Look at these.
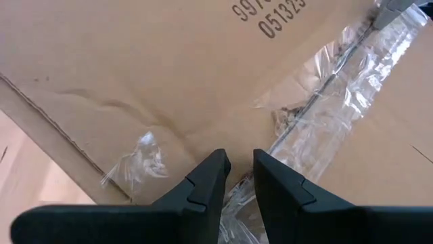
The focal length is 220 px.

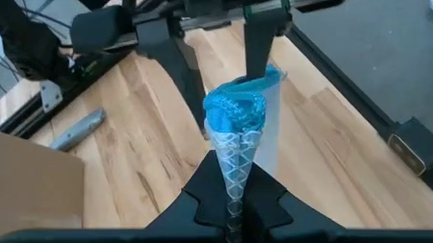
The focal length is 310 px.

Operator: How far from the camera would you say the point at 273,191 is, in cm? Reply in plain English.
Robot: Close to 7.4 centimetres.
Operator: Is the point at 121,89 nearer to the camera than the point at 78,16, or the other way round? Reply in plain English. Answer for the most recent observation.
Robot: The point at 78,16, I think.
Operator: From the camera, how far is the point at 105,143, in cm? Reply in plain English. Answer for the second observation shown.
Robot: The point at 105,143 sits about 54.2 centimetres away.
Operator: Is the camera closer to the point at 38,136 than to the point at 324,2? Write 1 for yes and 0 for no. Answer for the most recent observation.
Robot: 0
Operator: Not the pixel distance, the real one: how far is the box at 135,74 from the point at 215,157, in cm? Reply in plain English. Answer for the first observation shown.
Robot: Looks like 5.8 centimetres.
